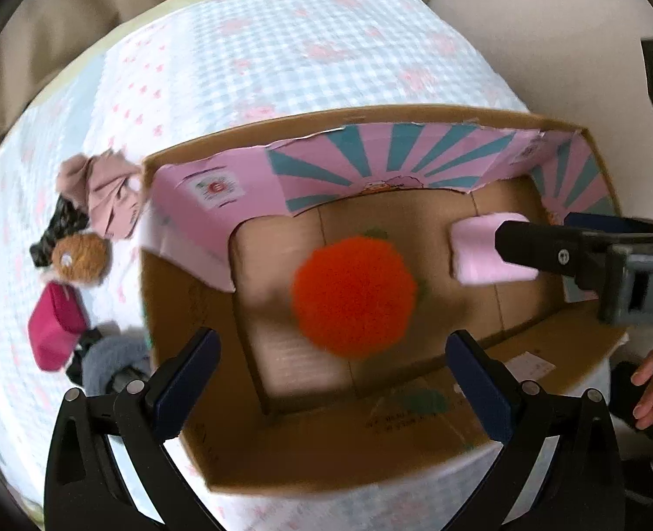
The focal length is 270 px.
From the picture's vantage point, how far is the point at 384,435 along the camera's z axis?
0.116 m

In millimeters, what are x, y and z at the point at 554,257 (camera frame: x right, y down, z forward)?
(85, -2, 73)

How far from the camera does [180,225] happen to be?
124mm

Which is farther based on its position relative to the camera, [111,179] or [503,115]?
[111,179]

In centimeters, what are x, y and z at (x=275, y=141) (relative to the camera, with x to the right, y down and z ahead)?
(-2.3, -5.4, 10.8)

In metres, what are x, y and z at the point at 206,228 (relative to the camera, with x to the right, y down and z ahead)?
(-0.073, -0.022, 0.150)

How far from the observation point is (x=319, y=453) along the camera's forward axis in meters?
0.112

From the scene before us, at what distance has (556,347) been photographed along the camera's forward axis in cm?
12.4

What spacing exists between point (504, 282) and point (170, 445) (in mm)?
300

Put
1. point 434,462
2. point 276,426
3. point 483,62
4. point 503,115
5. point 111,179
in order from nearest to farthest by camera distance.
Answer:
1. point 434,462
2. point 503,115
3. point 276,426
4. point 111,179
5. point 483,62

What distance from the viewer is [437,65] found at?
204 millimetres

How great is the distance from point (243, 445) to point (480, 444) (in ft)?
0.406

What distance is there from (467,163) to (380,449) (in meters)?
0.176

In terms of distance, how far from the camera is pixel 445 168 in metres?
0.157

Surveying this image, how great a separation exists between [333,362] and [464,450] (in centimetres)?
10.5

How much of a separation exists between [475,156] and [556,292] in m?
0.154

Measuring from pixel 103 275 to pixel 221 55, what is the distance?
243 millimetres

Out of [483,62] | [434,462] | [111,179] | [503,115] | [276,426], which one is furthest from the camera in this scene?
[483,62]

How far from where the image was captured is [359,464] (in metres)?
0.096

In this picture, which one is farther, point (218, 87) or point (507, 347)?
point (218, 87)

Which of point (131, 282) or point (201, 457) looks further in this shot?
point (131, 282)

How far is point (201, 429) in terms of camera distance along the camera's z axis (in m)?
0.098

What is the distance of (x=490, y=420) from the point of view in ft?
0.207
